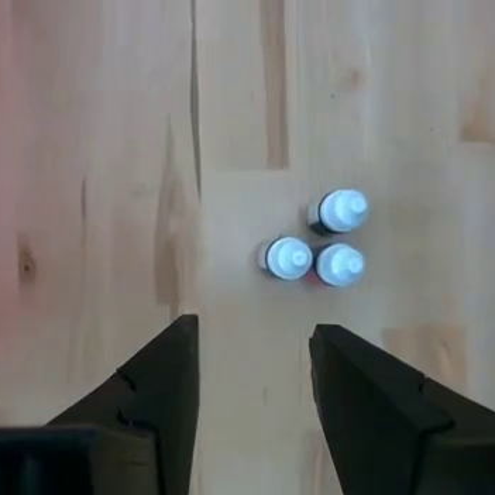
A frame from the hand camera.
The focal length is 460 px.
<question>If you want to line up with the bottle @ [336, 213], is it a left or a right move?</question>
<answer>right</answer>
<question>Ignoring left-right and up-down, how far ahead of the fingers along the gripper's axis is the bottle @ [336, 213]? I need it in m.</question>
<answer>0.08 m</answer>
